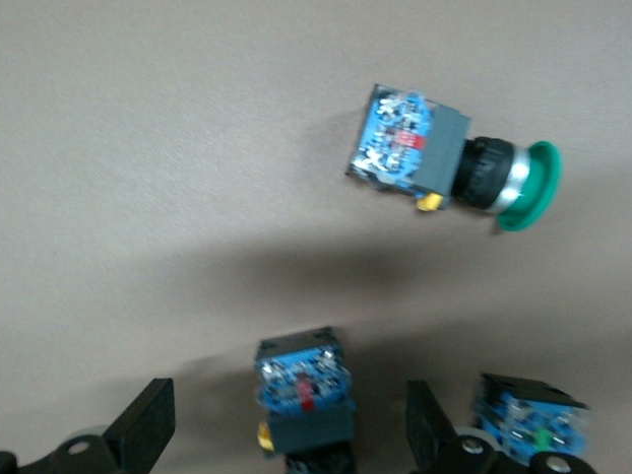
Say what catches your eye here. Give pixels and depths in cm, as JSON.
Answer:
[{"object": "red button", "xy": [303, 393], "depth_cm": 15.2}]

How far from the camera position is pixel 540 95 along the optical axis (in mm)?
178

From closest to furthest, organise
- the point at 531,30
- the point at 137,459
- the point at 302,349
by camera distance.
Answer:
1. the point at 137,459
2. the point at 302,349
3. the point at 531,30

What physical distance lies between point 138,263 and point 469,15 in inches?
7.19

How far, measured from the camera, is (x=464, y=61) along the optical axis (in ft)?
0.576

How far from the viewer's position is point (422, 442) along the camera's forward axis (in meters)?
0.126

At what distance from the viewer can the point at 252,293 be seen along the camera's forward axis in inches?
6.89

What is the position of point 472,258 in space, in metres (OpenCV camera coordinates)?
(0.072, 0.010, 0.181)

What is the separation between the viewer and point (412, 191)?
15.9 centimetres

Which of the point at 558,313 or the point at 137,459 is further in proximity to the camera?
the point at 558,313

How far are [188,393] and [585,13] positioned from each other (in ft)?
0.812

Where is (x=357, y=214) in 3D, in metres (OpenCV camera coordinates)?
(0.018, -0.010, 0.176)

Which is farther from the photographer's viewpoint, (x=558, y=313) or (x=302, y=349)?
(x=558, y=313)

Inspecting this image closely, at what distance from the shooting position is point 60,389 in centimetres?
17.1

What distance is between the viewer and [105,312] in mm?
171

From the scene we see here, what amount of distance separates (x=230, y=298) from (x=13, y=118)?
0.118 m

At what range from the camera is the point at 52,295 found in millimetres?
169

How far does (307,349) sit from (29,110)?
15.2cm
